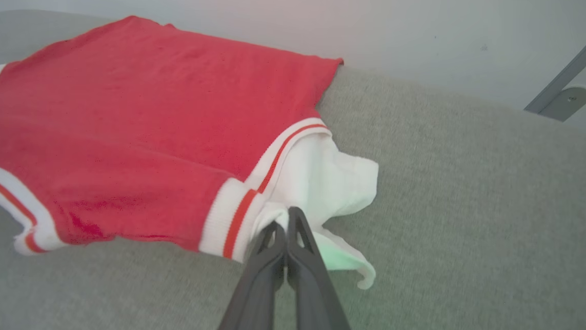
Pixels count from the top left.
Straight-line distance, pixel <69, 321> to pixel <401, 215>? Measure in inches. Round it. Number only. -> 9
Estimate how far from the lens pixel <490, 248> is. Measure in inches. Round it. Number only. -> 7
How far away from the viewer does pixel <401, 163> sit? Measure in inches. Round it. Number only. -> 8
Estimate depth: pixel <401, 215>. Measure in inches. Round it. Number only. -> 7
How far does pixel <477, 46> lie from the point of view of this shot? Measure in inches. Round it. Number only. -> 14
